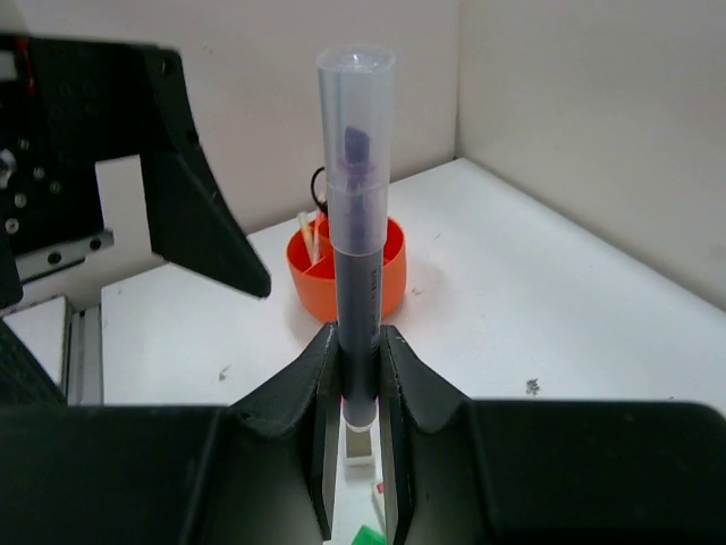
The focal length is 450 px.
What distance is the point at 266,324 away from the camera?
1.961ft

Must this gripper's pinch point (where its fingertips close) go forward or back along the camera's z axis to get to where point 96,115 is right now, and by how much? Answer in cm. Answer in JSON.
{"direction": "forward", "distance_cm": 3.9}

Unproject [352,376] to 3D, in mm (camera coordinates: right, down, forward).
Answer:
(-2, 30, 125)

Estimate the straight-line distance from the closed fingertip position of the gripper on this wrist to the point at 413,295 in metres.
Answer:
0.464

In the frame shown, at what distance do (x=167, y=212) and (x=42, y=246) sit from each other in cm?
5.4

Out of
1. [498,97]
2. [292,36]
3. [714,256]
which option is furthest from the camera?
[498,97]

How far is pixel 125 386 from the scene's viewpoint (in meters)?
0.543

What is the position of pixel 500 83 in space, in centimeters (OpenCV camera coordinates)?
(23.4, -30.8, 73.2)

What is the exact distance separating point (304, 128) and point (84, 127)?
58.6 centimetres

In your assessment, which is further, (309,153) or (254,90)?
(309,153)

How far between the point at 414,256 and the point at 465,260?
0.075 metres

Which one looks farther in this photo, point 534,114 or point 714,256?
point 534,114

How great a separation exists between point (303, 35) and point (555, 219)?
0.476 meters

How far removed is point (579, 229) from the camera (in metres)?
0.671

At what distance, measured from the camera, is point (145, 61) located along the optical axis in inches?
7.41

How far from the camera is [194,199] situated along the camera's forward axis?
203mm

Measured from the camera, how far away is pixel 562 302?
0.563 metres

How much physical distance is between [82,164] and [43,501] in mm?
194

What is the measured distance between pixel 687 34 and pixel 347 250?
1.819ft

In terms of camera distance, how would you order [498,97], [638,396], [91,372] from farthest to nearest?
[498,97] > [91,372] > [638,396]

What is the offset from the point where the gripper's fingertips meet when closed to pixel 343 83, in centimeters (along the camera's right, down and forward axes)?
(-0.3, -5.1, -7.7)

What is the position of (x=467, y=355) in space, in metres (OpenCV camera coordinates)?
(0.126, 0.099, 0.517)

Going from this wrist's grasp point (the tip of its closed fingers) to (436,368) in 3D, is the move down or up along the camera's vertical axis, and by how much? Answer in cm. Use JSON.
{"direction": "down", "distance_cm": 9.1}

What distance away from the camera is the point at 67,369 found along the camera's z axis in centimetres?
58.5

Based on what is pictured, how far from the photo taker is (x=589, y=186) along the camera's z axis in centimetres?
64.6

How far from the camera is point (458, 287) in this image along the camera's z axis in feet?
1.988

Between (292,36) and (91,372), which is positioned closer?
(91,372)
